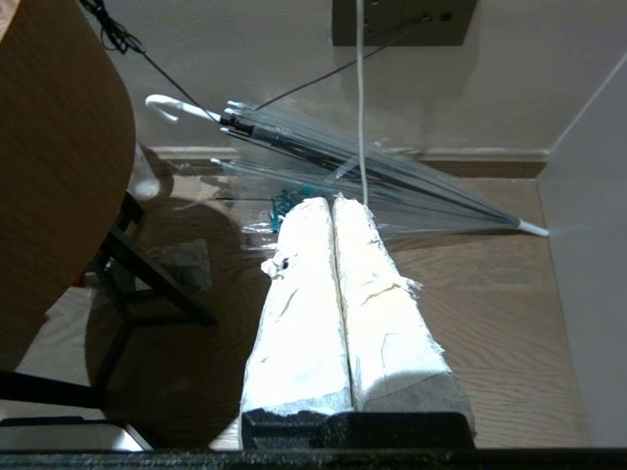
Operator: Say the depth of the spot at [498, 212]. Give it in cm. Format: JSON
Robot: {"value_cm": 75.8}
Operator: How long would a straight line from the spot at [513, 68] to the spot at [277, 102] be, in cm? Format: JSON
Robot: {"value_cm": 34.9}
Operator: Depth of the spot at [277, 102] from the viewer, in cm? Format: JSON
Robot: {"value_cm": 67.6}
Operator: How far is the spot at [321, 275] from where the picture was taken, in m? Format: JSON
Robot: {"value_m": 0.089}
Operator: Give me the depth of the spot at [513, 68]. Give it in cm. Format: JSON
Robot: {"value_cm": 60.9}
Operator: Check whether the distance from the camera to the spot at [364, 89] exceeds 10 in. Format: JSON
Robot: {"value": true}
